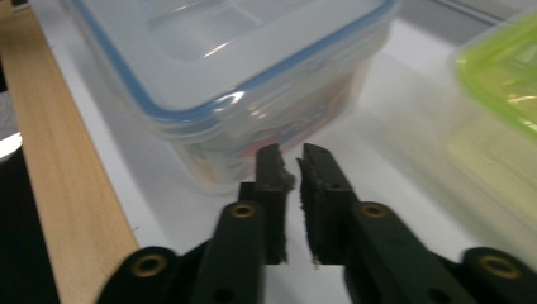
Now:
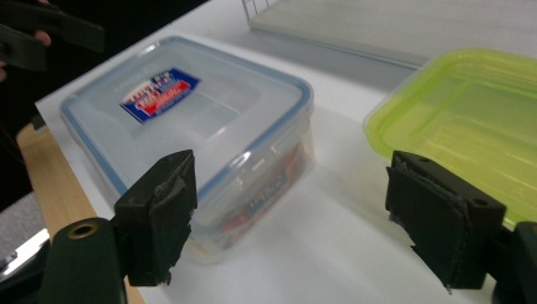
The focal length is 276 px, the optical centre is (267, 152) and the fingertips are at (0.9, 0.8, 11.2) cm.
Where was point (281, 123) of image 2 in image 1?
[358, 28]
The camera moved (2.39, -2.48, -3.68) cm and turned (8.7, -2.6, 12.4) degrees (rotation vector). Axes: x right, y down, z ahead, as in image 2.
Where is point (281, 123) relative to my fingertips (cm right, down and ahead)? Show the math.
In image 1: (358, 28)
Lens distortion: small
With the camera's turn undone = (358, 28) rotated by (-8.7, 2.6, -12.4) degrees = (343, 57)
Parallax in y = 57 - 123 = -66 px
Pixels from centre = 57 - 152 = -95 px
Depth = (focal length * move down - pixels from centre * move ahead) / parallax = (276 * (-2.48) - (-95) * (-3.68)) / (-66) = (-684.48 - 349.6) / (-66) = -1034.08 / (-66) = 15.7 cm
Right of the camera = (x - centre x) * depth / focal length = (281 - 267) * 15.7 / 276 = 0.8 cm
Down from the camera = (y - centre y) * depth / focal length = (123 - 152) * 15.7 / 276 = -1.6 cm
Offset = (right, down, depth) - fingertips = (0.8, -1.6, 15.7) - (0.9, 0.8, 11.2) = (-0.1, -2.4, 4.5) cm
Would closing now pinch that exact spot? no
